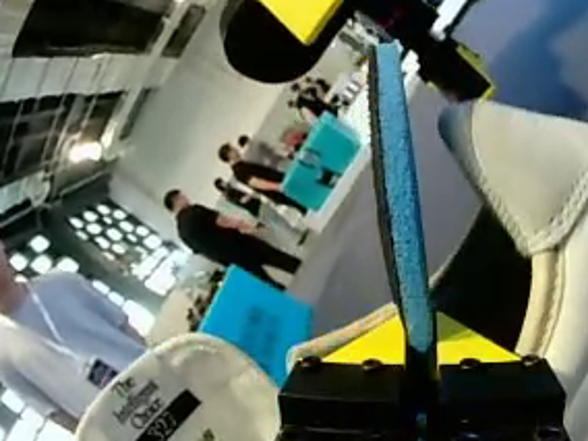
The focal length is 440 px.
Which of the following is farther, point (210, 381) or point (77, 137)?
point (77, 137)

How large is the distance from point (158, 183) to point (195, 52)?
227.5 centimetres

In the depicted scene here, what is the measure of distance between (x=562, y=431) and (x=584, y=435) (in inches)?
1.34

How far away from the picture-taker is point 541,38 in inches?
14.44

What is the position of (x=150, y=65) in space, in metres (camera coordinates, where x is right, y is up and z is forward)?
(-2.490, 2.373, 6.650)

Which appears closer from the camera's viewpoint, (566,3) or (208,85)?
(566,3)

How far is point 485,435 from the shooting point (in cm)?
6.8

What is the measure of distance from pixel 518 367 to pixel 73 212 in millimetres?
8338

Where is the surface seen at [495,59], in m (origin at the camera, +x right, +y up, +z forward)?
(0.246, 0.200, 0.475)

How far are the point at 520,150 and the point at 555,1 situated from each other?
0.43 m

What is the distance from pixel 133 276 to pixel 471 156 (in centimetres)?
792.2

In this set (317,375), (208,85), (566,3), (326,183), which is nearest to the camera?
(317,375)

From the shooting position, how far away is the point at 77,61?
5411mm

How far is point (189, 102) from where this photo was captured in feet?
22.62

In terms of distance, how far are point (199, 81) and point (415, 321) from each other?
7.19 metres

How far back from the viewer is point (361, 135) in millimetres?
1581

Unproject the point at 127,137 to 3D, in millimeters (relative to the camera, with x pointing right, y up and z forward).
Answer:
(-2988, 1293, 7232)

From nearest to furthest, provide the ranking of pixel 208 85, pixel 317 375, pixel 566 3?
pixel 317 375, pixel 566 3, pixel 208 85

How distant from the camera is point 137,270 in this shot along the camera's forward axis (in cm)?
745.0

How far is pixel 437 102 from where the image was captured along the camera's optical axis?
0.64 metres

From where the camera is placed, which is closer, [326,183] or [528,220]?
[528,220]

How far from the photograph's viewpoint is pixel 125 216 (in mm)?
7616

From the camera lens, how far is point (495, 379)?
0.08m
